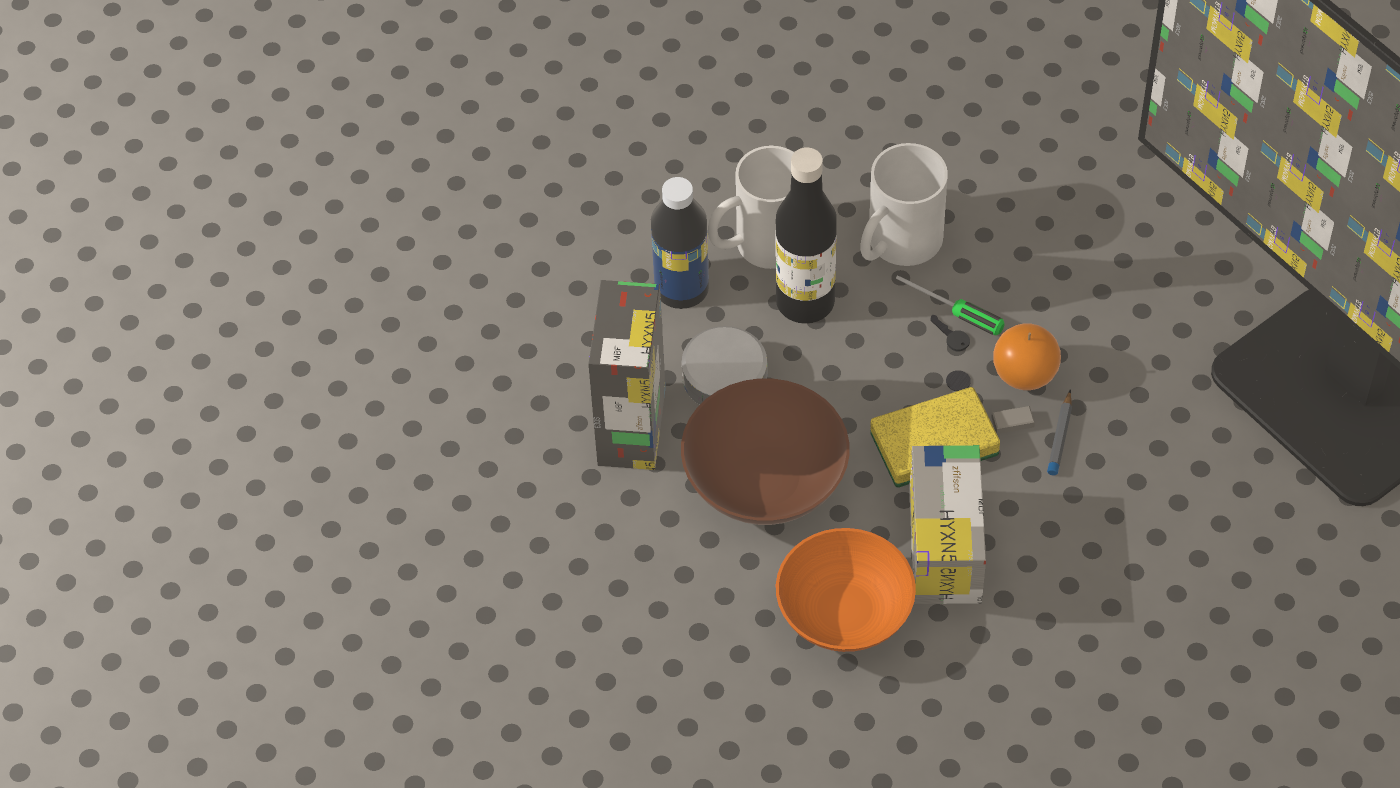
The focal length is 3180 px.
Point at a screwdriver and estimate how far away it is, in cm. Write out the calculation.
Pixel: (967, 312)
Opposite edges: (897, 277), (1002, 329)
Span in pixels = sqrt((1002 - 897)^2 + (329 - 277)^2) = 117 px
True span ≈ 12.3 cm
Distance from the camera = focal length * true span / span in pixels = 3180 * 12.3 / 117 = 334.3 cm
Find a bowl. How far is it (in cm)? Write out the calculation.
Pixel: (845, 589)
Opposite edges: (776, 590), (915, 590)
Span in pixels = 915 - 776 = 139 px
True span ≈ 13.2 cm
Distance from the camera = focal length * true span / span in pixels = 3180 * 13.2 / 139 = 302.0 cm
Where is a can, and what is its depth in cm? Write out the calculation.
Pixel: (721, 361)
Opposite edges: (682, 374), (761, 344)
Span in pixels = sqrt((761 - 682)^2 + (374 - 344)^2) = 85 px
True span ≈ 8.5 cm
Distance from the camera = focal length * true span / span in pixels = 3180 * 8.5 / 85 = 318.0 cm
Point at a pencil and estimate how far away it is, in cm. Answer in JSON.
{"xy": [1060, 436], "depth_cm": 313.0}
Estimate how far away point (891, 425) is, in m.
3.124
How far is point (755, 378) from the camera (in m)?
3.146
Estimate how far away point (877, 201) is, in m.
3.199
